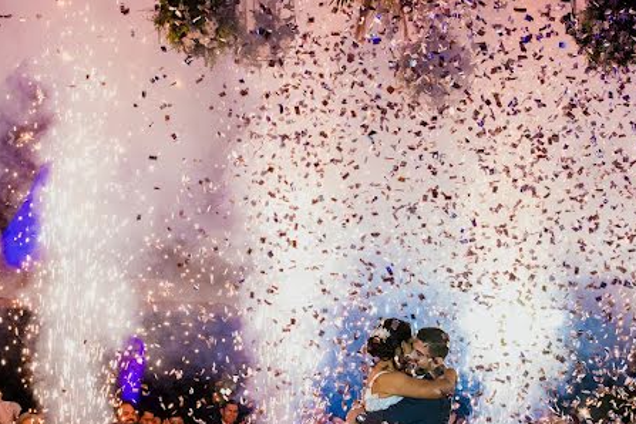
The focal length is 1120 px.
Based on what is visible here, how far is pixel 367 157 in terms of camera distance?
1090 cm

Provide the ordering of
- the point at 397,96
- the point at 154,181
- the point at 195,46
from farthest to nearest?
the point at 154,181, the point at 397,96, the point at 195,46

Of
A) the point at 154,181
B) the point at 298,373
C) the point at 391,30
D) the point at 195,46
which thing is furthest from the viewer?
the point at 298,373

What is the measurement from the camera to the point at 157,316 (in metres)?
14.9

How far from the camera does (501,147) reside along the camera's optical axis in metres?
10.6

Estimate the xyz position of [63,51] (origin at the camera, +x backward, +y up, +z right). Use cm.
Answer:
(-1075, 152, -243)

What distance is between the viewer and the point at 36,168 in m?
14.6

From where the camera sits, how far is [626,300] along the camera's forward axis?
13644mm

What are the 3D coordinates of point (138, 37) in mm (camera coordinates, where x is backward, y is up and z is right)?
(-9606, 1477, -1525)

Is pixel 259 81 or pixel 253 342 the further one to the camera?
pixel 253 342

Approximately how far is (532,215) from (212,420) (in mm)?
5611

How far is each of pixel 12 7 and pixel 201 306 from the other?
7.57m

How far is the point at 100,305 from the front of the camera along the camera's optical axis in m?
14.5

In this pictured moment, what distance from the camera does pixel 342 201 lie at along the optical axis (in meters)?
12.0

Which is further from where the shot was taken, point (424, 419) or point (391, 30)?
point (391, 30)

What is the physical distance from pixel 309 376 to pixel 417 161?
13.2 ft

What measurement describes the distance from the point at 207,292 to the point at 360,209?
2901 millimetres

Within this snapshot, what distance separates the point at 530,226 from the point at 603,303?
89.1 inches

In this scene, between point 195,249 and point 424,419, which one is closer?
point 424,419

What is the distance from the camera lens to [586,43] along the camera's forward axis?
18.1 ft

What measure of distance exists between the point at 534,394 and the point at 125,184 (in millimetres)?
6490

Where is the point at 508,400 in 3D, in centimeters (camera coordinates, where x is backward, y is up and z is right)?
(-1375, -231, 234)

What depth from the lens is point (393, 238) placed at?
1185 centimetres
